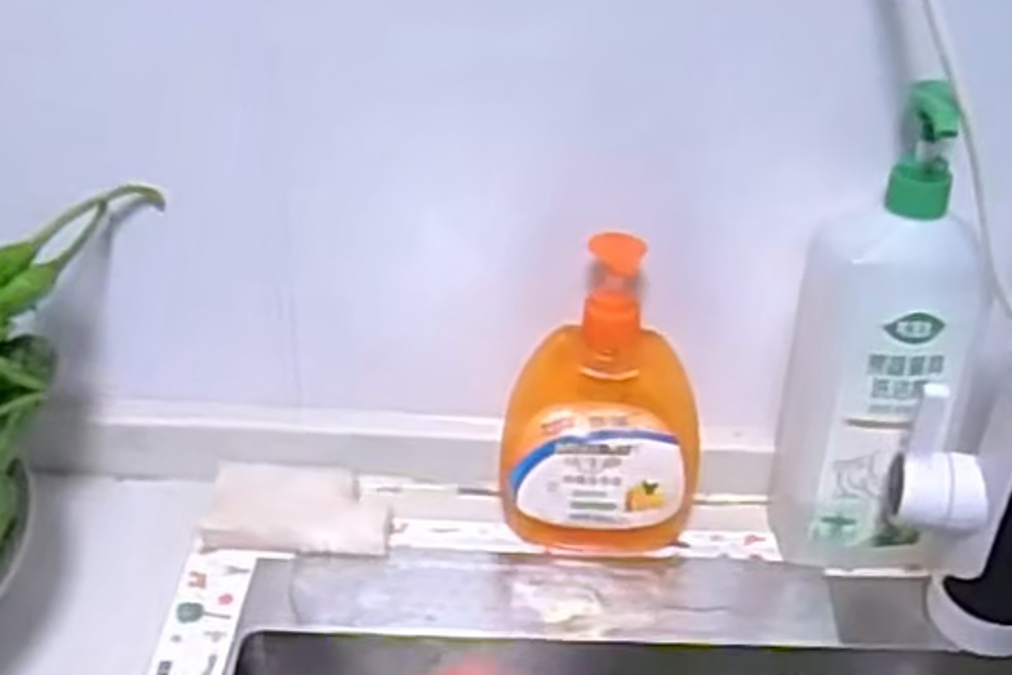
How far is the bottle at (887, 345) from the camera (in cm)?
63.1
